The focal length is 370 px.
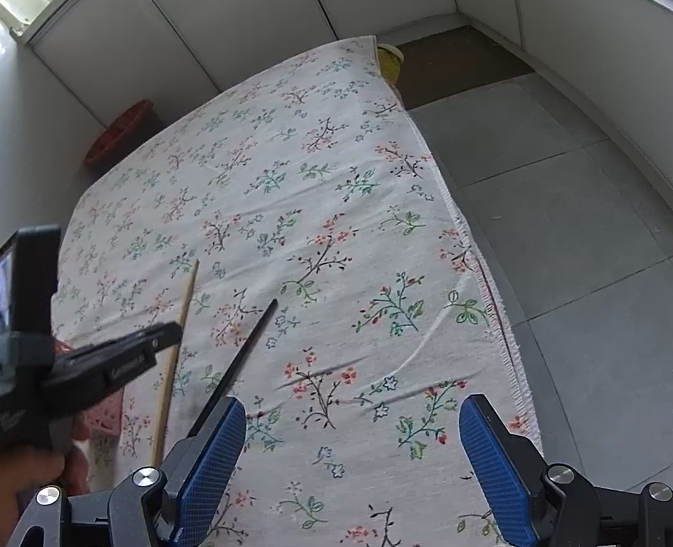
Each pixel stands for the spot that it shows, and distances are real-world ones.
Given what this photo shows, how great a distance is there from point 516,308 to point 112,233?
0.620 m

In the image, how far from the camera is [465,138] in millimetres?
737

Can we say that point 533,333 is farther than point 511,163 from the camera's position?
No

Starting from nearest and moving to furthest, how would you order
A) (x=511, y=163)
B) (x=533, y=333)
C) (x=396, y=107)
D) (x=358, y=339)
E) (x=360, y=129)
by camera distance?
(x=358, y=339), (x=360, y=129), (x=396, y=107), (x=533, y=333), (x=511, y=163)

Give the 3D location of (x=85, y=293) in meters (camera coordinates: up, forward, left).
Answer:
(-0.021, 0.440, 0.357)

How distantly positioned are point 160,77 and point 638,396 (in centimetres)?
137.7

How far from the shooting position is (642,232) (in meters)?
0.481

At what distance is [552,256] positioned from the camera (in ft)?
1.757

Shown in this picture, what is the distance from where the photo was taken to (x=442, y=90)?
33.76 inches

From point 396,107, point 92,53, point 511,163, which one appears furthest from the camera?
point 92,53

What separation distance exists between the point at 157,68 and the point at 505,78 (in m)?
0.995

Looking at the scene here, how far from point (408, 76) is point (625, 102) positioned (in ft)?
2.079

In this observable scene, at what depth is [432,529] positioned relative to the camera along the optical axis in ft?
0.538

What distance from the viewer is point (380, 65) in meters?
0.538

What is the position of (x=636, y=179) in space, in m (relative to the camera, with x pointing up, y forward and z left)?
(0.199, 0.529, -0.573)

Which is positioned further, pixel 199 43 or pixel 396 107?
pixel 199 43

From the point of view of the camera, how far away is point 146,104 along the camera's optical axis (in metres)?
0.853

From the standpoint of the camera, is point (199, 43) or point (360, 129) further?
point (199, 43)

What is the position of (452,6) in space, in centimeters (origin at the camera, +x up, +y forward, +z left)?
(86.6, 92.1, -35.2)

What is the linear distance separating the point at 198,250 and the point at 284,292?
136 mm

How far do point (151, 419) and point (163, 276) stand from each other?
0.517 feet

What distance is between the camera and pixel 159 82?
958 millimetres

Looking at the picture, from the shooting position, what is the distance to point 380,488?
18.9cm
